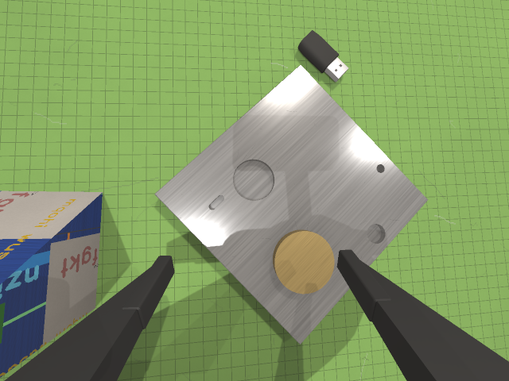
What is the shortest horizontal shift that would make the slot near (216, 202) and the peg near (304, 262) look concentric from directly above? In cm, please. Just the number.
6.6
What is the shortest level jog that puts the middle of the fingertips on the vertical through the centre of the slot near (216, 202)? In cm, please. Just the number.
3.7
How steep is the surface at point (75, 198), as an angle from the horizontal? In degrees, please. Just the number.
54
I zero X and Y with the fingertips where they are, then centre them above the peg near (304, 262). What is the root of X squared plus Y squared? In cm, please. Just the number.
3.3
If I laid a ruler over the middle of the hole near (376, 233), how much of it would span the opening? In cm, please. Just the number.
1.3
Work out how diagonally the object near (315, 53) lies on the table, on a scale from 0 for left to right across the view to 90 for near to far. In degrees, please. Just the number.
43
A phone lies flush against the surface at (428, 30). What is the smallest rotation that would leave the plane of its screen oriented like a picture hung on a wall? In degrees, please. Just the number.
90
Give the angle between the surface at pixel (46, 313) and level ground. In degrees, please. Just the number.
90
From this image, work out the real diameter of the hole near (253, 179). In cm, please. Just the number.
2.7
